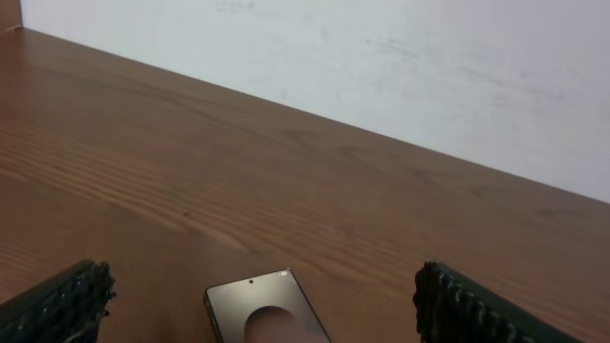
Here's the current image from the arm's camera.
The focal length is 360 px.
Measured in the wrist cam image, the phone's vertical distance from the end effector's aim line is 15 cm down.
Depth-wise, along the approach, the phone lies in front of the fingers by 11 cm.
